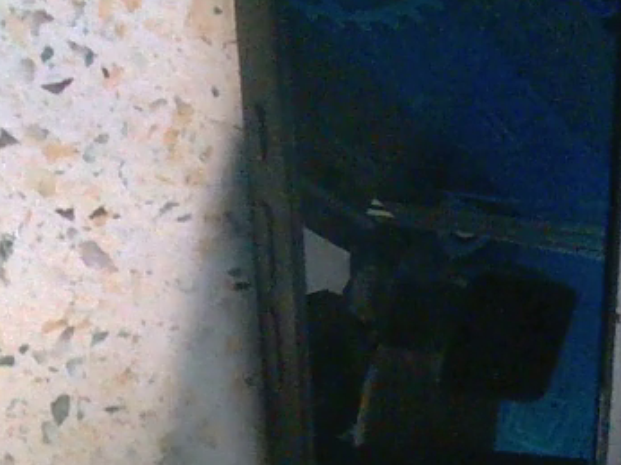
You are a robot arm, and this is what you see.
Q: Depth to the point at [325, 358], please. (Unit: metres)
A: 0.093
Q: Find the depth of the point at [605, 0]. (Unit: metres)
A: 0.118
Q: What distance is the point at [384, 24] from the camera at (metres)?
A: 0.095
Q: How far back from the lens is the point at [456, 282] (metres)?
A: 0.107
Q: Is the point at [465, 219] at less than 0.2 meters from the camera?
A: Yes
Q: Work out how far the point at [605, 0] is from the point at [76, 406]. (Unit: metres)
A: 0.100
